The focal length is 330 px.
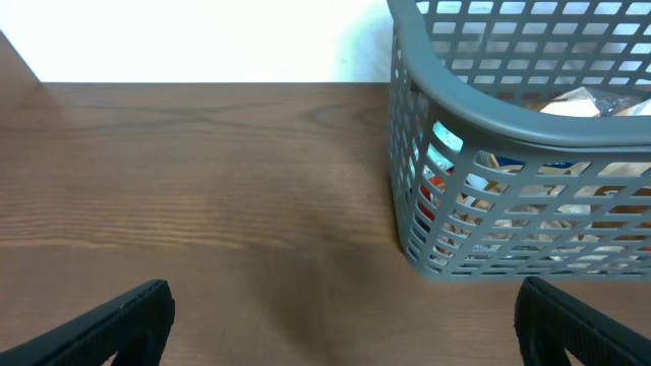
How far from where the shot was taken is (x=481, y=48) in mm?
405

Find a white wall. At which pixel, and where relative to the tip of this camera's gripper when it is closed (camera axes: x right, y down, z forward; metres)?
[203, 41], offset (-0.214, -0.283, 0.476)

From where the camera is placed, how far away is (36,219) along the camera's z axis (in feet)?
1.448

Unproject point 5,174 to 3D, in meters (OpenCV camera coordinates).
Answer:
(-0.483, -0.015, 0.490)

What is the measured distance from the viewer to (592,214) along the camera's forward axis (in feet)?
0.767

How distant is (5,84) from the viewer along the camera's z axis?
57.2cm

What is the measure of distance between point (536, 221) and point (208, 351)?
33.0cm

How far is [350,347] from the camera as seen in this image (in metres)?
0.344

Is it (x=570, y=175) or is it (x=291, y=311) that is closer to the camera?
(x=570, y=175)

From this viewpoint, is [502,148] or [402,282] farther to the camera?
[402,282]

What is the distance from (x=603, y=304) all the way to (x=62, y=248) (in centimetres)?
65.2

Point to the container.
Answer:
(509, 116)

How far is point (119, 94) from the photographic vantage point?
612 millimetres

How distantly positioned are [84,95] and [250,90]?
0.310 metres

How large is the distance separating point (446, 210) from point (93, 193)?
0.478 metres

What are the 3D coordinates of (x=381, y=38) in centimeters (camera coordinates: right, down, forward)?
(9.3, -24.9, 56.1)

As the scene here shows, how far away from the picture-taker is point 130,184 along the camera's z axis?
478 mm

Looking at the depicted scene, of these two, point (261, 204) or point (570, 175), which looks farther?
point (261, 204)

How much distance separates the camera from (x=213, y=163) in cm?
50.4
